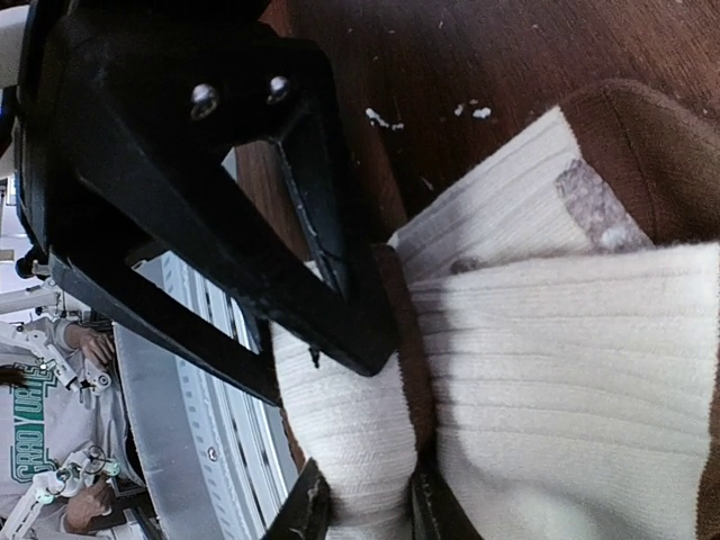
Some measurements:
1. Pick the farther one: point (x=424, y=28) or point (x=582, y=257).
Point (x=424, y=28)
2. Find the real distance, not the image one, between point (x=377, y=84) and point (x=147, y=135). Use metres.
About 0.081 meters
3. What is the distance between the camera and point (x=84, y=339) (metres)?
About 0.720 meters
